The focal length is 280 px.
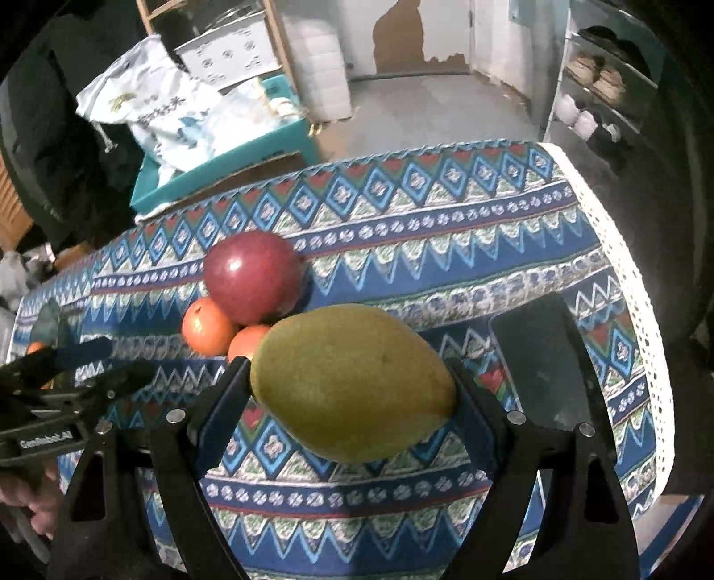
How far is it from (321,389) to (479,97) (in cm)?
147.8

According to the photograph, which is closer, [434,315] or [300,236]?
[434,315]

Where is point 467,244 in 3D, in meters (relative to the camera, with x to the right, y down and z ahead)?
(0.104, -0.037, 0.215)

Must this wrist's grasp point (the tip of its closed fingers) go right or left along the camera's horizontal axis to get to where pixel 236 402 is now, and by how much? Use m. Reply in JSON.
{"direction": "left", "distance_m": 0.042}

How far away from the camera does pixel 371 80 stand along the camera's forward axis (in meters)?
1.165

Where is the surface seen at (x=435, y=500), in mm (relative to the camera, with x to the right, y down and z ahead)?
(59, 139, 134)

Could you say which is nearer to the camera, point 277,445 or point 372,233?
point 277,445

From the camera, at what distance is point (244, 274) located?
0.537ft

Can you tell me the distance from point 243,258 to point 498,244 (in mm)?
201

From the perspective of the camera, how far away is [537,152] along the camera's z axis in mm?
214

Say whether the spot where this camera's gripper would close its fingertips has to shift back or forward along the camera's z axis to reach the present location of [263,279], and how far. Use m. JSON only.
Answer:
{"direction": "forward", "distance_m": 0.038}

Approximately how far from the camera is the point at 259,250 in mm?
167

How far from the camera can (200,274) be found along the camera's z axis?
245 mm

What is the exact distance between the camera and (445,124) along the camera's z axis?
0.889 metres

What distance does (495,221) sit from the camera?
0.711 feet

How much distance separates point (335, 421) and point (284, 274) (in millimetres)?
113

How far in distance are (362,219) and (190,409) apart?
203 millimetres

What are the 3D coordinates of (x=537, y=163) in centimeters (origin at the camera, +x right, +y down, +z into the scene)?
(19.8, -12.9, 21.1)

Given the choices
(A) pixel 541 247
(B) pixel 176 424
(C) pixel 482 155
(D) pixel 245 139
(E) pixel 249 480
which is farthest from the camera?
(D) pixel 245 139

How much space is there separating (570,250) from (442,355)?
15.5 cm

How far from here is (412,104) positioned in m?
0.988

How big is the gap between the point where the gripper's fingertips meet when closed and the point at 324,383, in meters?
0.045

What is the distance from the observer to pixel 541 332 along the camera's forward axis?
162mm

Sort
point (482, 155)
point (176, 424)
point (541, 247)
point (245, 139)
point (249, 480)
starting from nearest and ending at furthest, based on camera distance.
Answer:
point (176, 424) → point (249, 480) → point (541, 247) → point (482, 155) → point (245, 139)

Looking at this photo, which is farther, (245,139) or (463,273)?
(245,139)

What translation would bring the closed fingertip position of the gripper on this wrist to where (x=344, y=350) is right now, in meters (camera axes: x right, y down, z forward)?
(-0.001, -0.017, -0.041)

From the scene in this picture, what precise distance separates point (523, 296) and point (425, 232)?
0.327 ft
